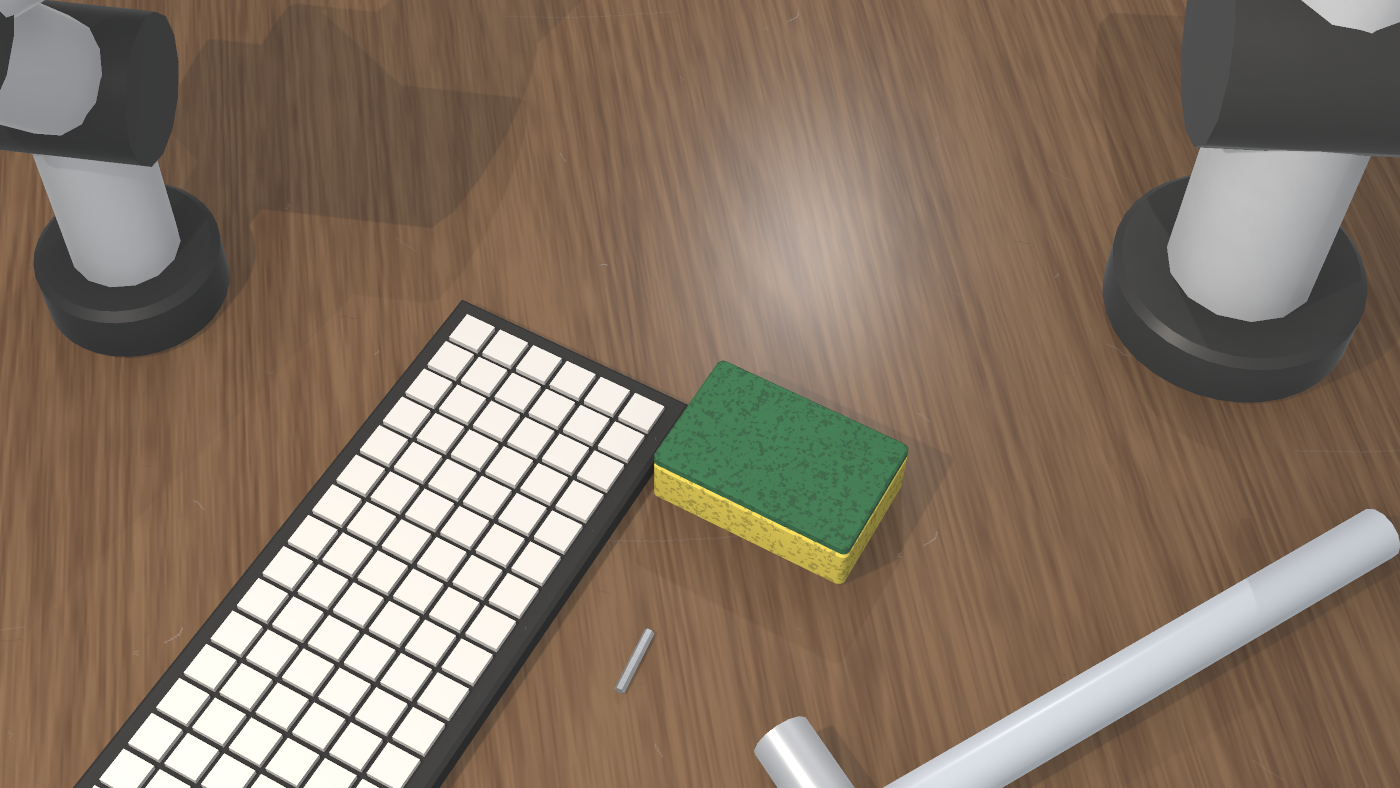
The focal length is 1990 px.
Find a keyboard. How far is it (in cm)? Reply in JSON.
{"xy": [405, 575], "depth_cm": 89.1}
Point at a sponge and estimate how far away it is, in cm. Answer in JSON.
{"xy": [780, 471], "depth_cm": 90.4}
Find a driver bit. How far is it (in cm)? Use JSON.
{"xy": [634, 661], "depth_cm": 87.9}
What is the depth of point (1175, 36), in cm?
112.0
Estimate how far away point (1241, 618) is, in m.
0.876
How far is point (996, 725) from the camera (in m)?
0.847
